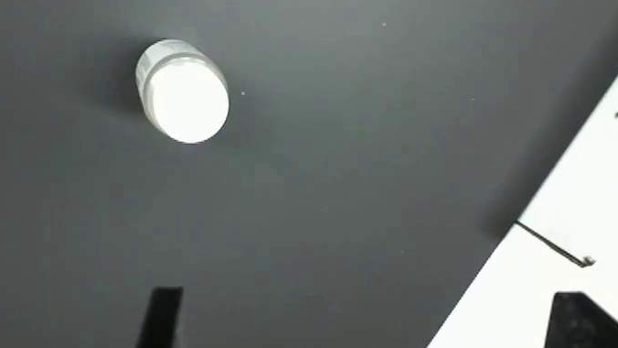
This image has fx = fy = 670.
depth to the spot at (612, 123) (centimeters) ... 57.0
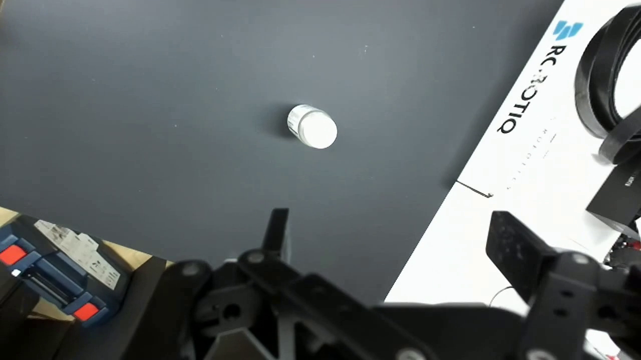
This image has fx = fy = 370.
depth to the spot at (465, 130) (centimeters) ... 65.7
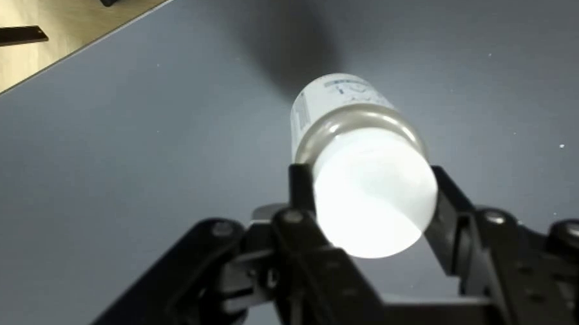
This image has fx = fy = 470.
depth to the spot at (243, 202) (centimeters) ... 33.5
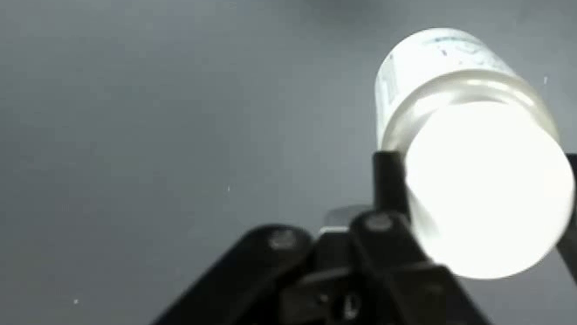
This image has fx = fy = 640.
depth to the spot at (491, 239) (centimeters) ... 15.1
